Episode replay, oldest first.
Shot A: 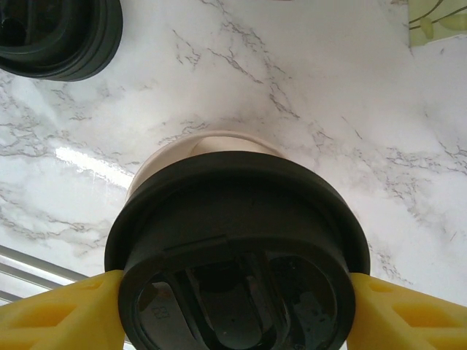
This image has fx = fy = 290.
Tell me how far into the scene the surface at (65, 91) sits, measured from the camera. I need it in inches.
approximately 8.6 inches
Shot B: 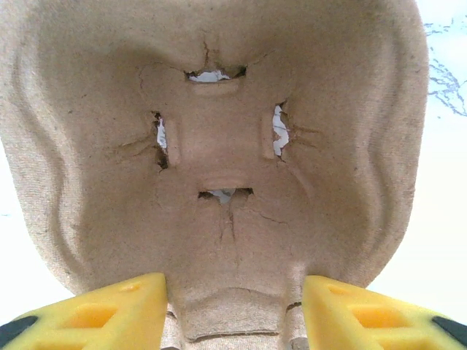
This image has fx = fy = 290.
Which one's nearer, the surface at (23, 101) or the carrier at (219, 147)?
the surface at (23, 101)
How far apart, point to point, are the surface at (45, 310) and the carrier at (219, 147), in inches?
approximately 2.9 inches
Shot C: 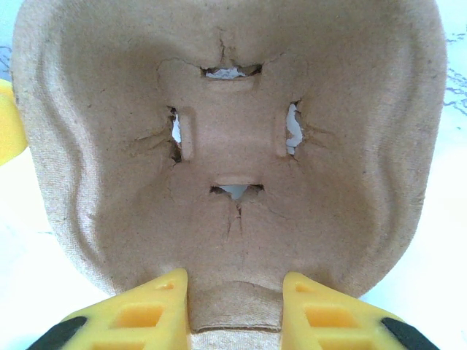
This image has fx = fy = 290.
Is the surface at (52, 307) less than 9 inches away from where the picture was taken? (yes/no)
yes
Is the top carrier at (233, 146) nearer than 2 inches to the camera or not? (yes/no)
no
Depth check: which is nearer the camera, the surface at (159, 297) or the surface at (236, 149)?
the surface at (159, 297)
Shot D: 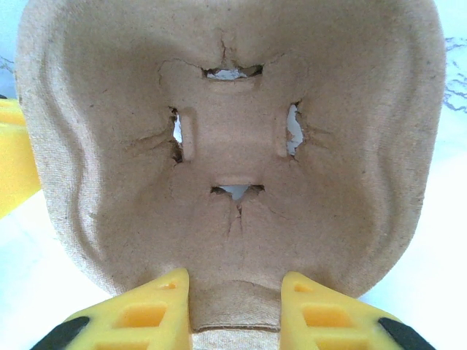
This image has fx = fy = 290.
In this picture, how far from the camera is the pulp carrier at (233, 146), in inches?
approximately 4.4 inches
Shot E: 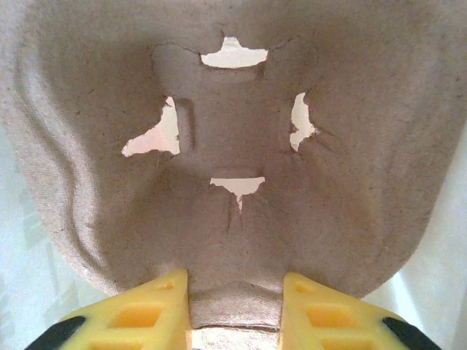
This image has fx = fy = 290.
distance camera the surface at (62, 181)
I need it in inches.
approximately 2.9 inches
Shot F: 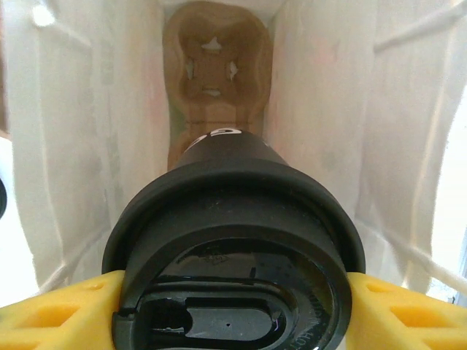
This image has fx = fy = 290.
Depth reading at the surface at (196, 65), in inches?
approximately 12.0 inches
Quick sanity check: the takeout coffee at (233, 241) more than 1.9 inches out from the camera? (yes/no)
yes
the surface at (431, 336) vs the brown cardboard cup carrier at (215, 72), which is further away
the brown cardboard cup carrier at (215, 72)
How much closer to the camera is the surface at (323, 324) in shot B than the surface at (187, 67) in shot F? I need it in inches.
8.5 inches
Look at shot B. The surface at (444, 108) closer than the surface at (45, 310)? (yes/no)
no
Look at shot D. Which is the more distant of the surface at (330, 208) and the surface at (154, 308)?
the surface at (330, 208)
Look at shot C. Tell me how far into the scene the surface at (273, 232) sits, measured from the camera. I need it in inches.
approximately 4.0 inches
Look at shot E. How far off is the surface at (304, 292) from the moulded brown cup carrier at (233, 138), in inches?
approximately 2.4 inches
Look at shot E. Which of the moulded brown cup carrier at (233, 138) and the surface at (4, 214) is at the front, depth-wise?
the moulded brown cup carrier at (233, 138)
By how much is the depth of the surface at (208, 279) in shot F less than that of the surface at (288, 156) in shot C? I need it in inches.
1.3 inches
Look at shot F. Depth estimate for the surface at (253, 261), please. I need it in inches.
approximately 3.0 inches
